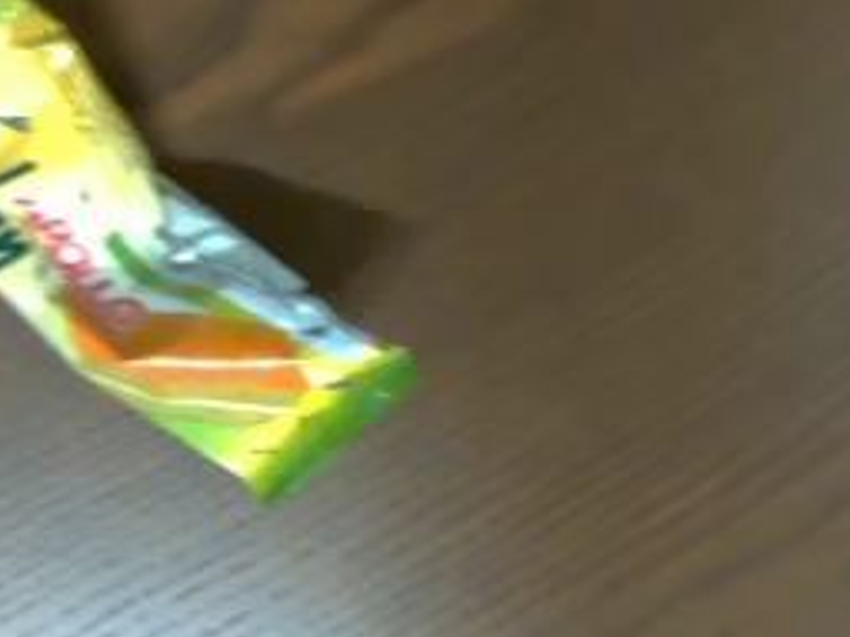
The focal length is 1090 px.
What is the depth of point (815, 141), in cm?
29.0
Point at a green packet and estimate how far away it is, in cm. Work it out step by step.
Location: (111, 285)
Opposite edges: (21, 315), (159, 170)
Apparent span = sqrt((159 - 21)**2 + (315 - 170)**2) = 200 px
True span ~ 4.0 cm
Depth = focal length * true span / apparent span = 1090 * 4.0 / 200 = 21.8 cm
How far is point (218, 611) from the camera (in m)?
0.262
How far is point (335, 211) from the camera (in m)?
0.252
